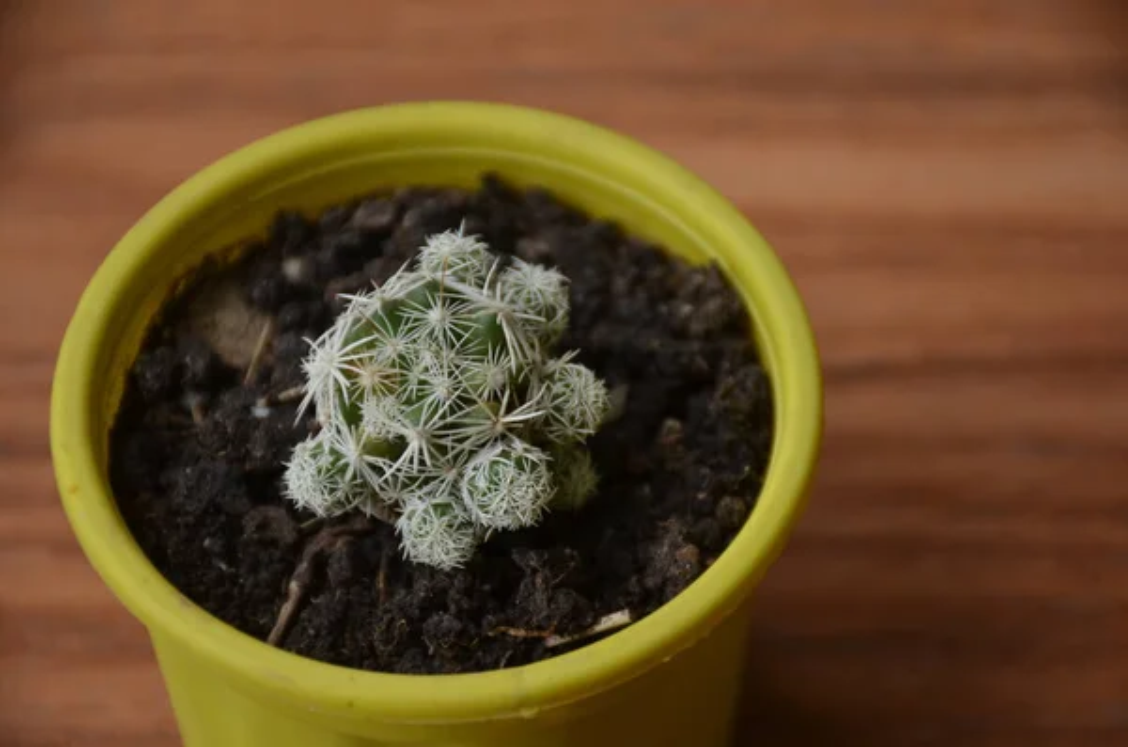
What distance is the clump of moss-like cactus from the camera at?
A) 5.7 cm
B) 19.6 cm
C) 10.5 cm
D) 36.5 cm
B
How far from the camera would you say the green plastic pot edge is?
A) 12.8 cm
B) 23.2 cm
B
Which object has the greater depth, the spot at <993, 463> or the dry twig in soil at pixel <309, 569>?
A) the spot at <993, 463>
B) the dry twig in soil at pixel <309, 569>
A
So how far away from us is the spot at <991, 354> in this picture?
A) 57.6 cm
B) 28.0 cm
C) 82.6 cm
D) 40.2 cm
B
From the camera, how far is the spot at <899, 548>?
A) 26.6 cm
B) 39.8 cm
A
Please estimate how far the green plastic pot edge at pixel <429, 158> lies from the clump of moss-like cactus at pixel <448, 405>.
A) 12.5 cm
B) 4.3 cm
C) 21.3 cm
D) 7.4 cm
B
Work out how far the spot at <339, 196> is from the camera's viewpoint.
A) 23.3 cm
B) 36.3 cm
A
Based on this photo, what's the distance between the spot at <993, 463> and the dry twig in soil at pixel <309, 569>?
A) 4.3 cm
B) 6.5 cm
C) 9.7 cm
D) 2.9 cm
C
